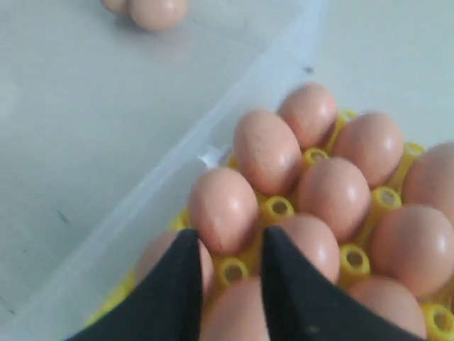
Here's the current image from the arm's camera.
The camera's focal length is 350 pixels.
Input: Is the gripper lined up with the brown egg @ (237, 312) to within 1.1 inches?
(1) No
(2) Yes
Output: (1)
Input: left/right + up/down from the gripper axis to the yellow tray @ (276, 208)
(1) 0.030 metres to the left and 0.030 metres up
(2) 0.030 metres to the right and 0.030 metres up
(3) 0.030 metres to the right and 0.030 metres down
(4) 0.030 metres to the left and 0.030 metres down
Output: (3)
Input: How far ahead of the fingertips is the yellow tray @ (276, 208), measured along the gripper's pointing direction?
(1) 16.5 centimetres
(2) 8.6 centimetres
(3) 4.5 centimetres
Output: (2)
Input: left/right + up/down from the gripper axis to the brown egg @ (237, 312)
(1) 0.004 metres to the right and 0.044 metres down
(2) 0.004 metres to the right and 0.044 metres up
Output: (1)
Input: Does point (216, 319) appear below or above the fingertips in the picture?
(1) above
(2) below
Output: (2)
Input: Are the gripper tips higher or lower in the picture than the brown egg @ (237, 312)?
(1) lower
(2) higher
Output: (2)
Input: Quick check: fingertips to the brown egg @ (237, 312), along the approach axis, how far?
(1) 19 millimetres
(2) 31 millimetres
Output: (1)
